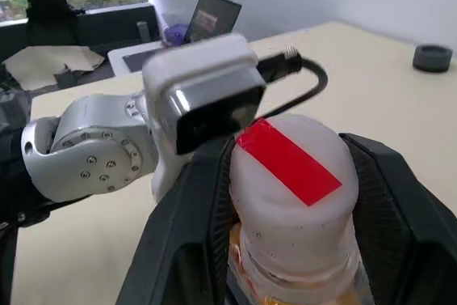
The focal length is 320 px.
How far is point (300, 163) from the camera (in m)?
0.082
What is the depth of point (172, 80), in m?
0.125
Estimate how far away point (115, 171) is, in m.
0.218
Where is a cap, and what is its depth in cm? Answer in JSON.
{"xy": [291, 179], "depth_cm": 8.0}
